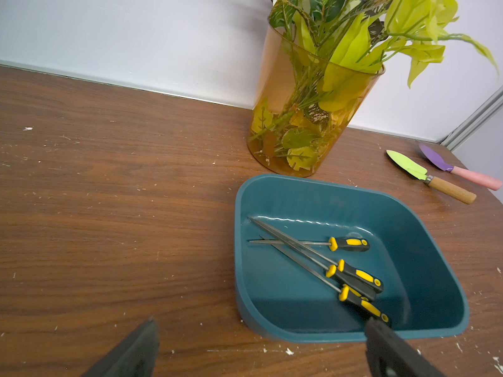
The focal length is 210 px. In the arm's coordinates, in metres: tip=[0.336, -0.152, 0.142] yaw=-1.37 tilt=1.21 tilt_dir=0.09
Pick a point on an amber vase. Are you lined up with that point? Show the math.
Amber vase: at (312, 93)
Going straight down, the gripper lands at: (218, 364)
Gap right in the image ≈ 0.071 m
Gap up in the image ≈ 0.258 m
Image right, in the arm's axes = (cos(yaw), sin(yaw)) = (cos(-1.37), sin(-1.37)) = (0.199, -0.980)
Image up, in the arm's axes = (-sin(yaw), cos(yaw)) = (0.980, 0.199)
Move = gap right * image right + gap up * image up = 0.071 * (0.199, -0.980) + 0.258 * (0.980, 0.199) = (0.267, -0.018) m
Target = tip + move = (0.336, -0.152) + (0.267, -0.018) = (0.603, -0.170) m
Length of the move = sqrt(0.267^2 + (-0.018)^2) = 0.268 m
Lined up (within 0.02 m)? 0.268 >= 0.02, so no
